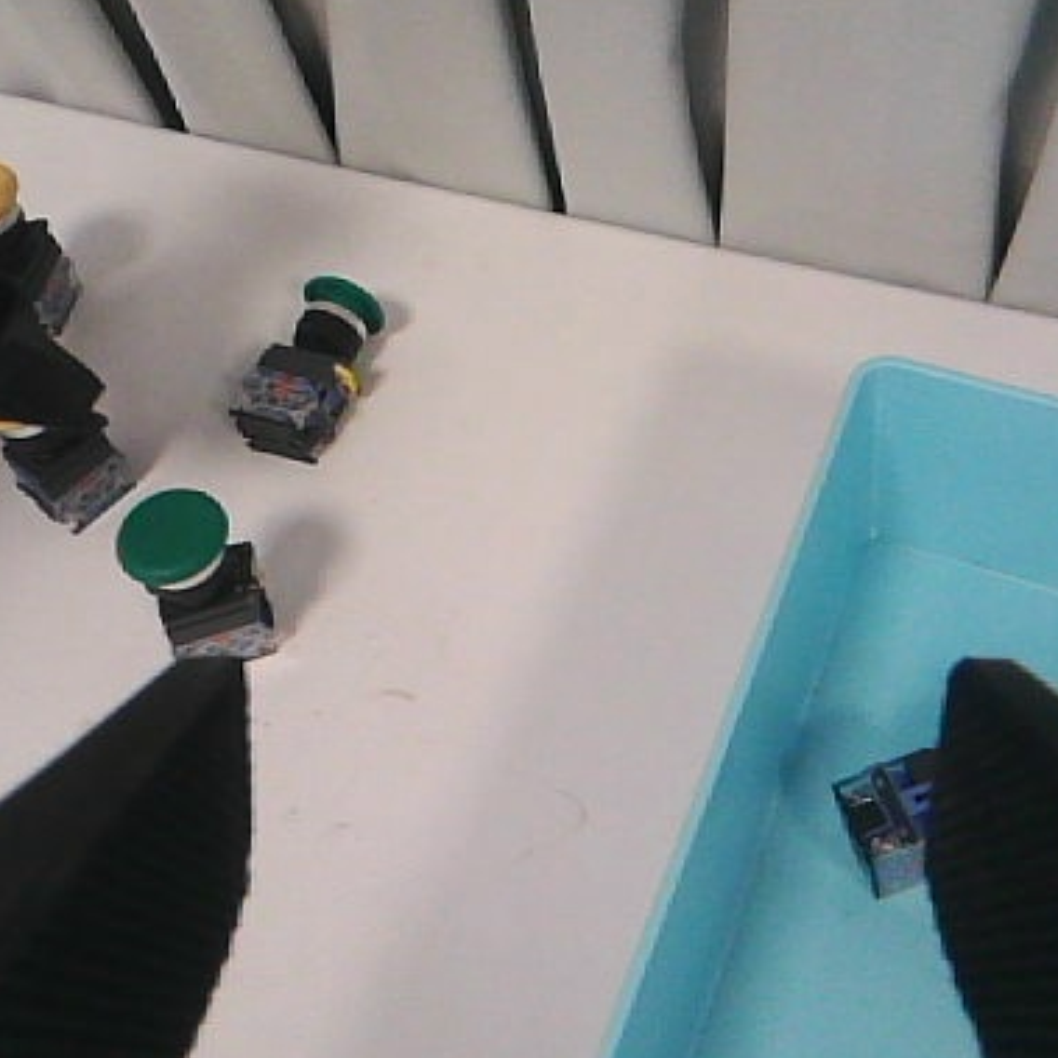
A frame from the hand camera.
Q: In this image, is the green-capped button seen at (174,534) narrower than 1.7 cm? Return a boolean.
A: false
